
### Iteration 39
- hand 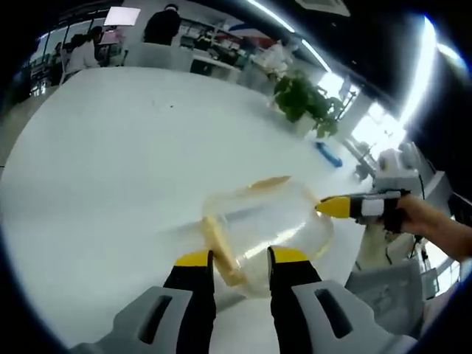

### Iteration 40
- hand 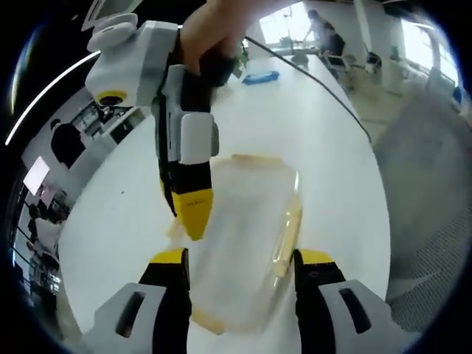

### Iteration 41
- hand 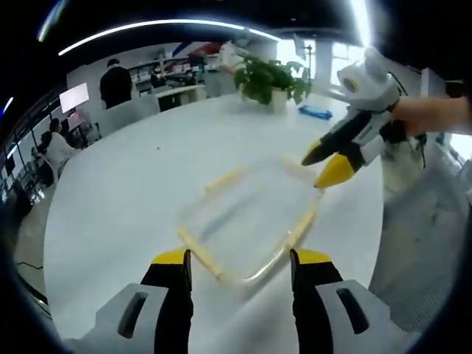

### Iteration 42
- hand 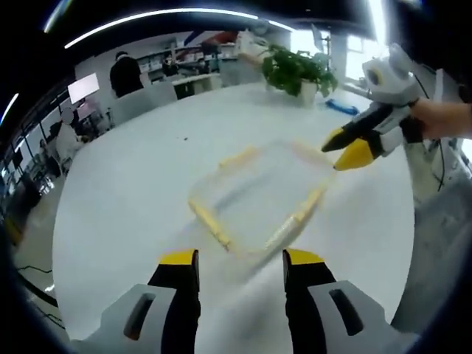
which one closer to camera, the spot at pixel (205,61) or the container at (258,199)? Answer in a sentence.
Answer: In the comparison between the spot at pixel (205,61) and the container at (258,199), the closer to the camera is the container at (258,199).
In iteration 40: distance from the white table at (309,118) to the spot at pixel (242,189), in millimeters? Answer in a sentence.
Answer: In the real scene, the white table at (309,118) and the spot at pixel (242,189) are separated by 255 mm, point to point.
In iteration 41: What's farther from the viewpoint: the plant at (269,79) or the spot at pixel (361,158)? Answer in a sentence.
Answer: For the plant at (269,79) versus the spot at pixel (361,158), the deeper object is the plant at (269,79).
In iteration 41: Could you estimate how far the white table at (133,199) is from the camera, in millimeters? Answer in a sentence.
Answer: The distance between the camera and the white table at (133,199) comes out to 291 mm.
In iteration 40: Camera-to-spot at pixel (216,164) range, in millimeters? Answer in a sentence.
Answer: The distance from the camera to the spot at pixel (216,164) is 326 mm.
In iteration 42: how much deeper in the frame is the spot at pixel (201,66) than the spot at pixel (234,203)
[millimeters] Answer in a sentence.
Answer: How much farther the spot at pixel (201,66) is than the spot at pixel (234,203) from the camera: 3120 mm.
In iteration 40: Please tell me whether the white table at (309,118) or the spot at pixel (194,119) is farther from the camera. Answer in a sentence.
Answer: Of the white table at (309,118) and the spot at pixel (194,119), the camera is farther from the white table at (309,118).
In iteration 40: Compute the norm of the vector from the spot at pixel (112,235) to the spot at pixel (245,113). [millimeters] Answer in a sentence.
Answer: As the crow flies, the spot at pixel (112,235) to the spot at pixel (245,113) is 521 mm.
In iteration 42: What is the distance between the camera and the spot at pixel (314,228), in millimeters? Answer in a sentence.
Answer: The range from the camera to the spot at pixel (314,228) is 211 mm.
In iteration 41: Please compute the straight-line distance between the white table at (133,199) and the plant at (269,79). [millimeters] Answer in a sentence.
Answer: Between the white table at (133,199) and the plant at (269,79), the distance is 685 mm.
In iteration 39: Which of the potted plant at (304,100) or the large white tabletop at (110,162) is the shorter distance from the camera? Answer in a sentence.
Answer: In the depth comparison of the potted plant at (304,100) and the large white tabletop at (110,162), the closer one is the large white tabletop.
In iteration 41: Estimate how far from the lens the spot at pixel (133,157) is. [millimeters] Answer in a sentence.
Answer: From where the picture was taken, the spot at pixel (133,157) is about 434 mm away.
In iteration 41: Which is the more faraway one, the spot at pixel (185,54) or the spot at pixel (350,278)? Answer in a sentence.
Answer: Of the spot at pixel (185,54) and the spot at pixel (350,278), the more distant from the viewpoint is the spot at pixel (185,54).
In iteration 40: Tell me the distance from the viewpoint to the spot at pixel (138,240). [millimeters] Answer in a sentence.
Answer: From the lens, the spot at pixel (138,240) is about 251 mm away.
